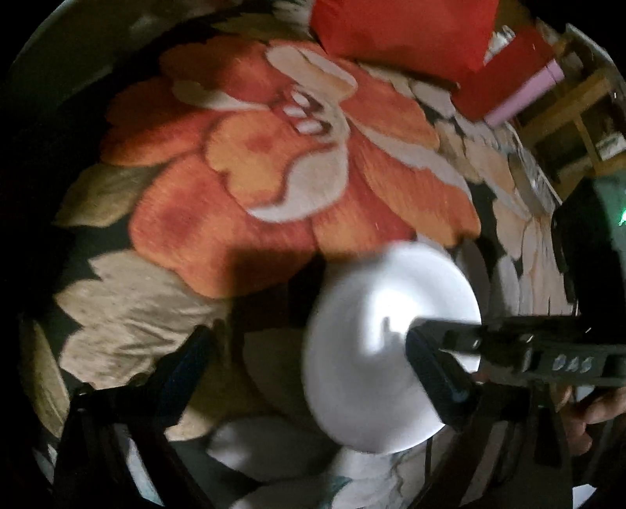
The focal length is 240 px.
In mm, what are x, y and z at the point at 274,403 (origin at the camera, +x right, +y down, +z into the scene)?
(-23, 86, 125)

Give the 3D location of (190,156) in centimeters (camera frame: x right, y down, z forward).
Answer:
(-8.5, -7.4, 14.2)

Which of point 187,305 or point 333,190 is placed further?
point 333,190

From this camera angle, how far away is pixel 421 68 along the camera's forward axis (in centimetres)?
23.9

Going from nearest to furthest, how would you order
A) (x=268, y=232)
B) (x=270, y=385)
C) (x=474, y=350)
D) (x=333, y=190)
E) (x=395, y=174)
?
1. (x=474, y=350)
2. (x=270, y=385)
3. (x=268, y=232)
4. (x=333, y=190)
5. (x=395, y=174)

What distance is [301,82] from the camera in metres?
0.189

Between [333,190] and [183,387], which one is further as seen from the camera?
[333,190]

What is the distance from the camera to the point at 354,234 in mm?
165

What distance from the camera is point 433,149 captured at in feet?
0.728

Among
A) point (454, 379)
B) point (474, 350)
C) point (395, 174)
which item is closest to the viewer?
point (454, 379)

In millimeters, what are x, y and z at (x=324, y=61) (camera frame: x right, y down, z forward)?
(15, -234, 210)

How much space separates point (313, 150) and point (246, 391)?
0.173 m

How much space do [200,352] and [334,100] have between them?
0.760ft

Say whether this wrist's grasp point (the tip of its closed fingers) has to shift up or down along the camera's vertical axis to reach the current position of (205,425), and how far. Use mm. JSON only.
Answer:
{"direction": "down", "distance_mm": 64}

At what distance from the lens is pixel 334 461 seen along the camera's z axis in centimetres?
12.4

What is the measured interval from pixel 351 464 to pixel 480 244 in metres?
0.240

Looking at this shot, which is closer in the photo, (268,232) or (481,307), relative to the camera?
(268,232)

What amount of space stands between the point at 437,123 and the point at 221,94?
0.254 meters

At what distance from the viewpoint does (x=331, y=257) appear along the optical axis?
157mm

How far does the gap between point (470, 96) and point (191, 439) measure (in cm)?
50.5

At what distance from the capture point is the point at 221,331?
0.127 meters

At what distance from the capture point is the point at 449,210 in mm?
205

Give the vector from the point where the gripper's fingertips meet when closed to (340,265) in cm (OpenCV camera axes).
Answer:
(1.9, -3.2, 2.7)

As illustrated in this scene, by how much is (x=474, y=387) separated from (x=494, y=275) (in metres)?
0.210

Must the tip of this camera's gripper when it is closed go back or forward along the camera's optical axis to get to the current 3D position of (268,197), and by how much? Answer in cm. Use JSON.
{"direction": "forward", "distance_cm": 2.3}

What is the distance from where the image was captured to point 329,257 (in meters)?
0.157

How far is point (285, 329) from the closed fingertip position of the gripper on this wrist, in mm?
18
